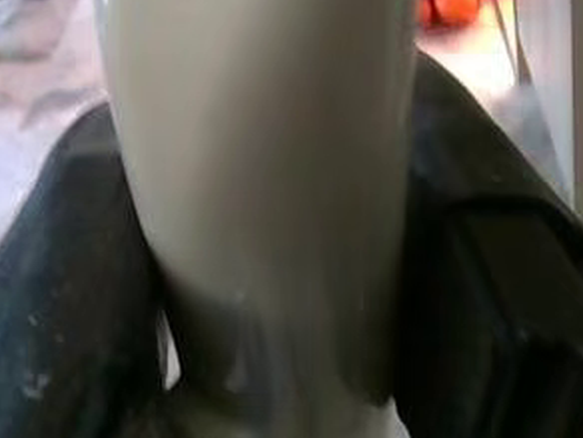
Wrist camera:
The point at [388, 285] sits 78 mm from the camera.
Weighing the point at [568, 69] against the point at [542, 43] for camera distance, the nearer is the point at [568, 69].
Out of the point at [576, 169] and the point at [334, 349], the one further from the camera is the point at [576, 169].
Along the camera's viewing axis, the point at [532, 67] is 1192 mm out.
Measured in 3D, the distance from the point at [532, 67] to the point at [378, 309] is 1183 mm.
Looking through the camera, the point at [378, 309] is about 78 mm away.
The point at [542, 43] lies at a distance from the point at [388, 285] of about 1076 mm.
